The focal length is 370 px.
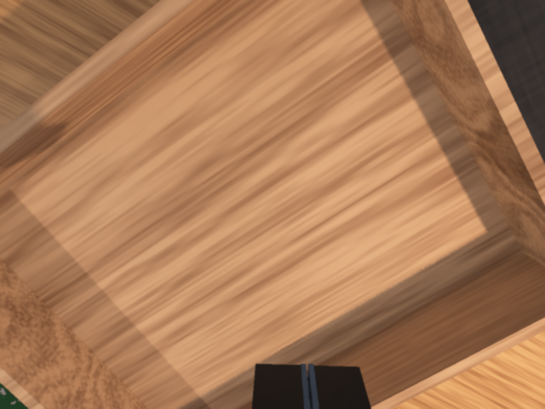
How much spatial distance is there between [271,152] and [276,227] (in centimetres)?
5.1

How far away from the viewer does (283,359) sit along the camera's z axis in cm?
28.1

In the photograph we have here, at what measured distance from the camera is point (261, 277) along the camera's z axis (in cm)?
26.1

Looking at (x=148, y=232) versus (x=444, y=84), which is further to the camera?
(x=148, y=232)

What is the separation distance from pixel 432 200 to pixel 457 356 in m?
0.10

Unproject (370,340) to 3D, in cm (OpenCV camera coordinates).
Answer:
(7.1, 9.9, 27.2)

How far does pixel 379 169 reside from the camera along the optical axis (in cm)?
23.9

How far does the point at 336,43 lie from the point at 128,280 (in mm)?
207

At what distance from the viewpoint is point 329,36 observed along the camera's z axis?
0.708 ft

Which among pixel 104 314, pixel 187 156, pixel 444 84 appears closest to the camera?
pixel 444 84

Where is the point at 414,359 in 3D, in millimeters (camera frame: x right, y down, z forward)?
(89, 97, 235)

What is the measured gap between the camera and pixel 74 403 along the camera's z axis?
0.24m

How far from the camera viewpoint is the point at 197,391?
290 millimetres

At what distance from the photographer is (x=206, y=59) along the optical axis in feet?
0.72

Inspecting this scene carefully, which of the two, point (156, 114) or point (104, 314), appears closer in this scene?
point (156, 114)

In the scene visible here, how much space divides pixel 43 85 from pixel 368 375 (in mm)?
274

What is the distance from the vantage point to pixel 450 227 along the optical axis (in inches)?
9.87

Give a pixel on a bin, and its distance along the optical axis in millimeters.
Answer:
(268, 207), 246 millimeters
